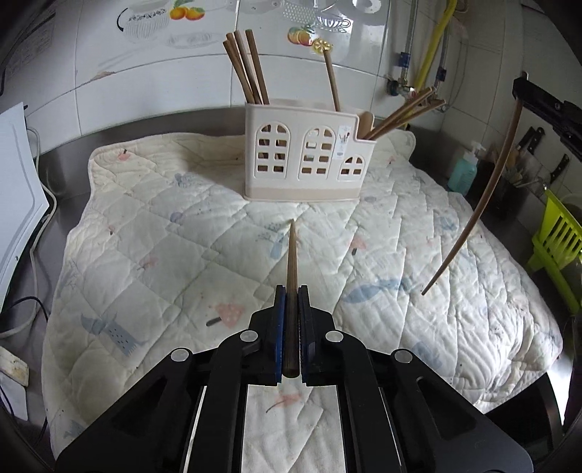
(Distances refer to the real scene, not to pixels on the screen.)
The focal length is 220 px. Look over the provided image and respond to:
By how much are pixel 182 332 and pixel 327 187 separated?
27.5 centimetres

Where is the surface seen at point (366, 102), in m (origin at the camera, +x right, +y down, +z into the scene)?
(0.177, -0.321, 0.452)

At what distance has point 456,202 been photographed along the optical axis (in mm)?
417

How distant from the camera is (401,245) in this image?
289 mm

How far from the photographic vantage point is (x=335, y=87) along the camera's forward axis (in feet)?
0.79

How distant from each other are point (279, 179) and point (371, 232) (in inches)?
5.88

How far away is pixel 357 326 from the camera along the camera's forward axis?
0.19 metres

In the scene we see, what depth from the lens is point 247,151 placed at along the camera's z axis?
0.28 metres

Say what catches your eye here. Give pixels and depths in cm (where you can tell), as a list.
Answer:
- cream utensil holder (309, 160): 29.8 cm
- dark wooden chopstick (291, 262)
- quilted mat (164, 233): 25.2 cm
- lime green rack (557, 240)

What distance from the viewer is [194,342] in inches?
6.38

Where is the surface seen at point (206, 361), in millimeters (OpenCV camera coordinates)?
(-33, 48, 71)

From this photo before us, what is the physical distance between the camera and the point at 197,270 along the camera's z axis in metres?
0.22

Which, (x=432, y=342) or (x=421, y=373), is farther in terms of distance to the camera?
(x=432, y=342)

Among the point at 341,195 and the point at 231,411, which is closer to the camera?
the point at 231,411

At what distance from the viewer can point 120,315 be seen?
0.16 m

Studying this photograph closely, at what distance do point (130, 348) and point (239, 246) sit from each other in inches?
6.46

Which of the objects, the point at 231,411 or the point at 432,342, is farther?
the point at 432,342

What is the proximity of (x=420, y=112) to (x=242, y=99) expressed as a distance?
0.32 metres
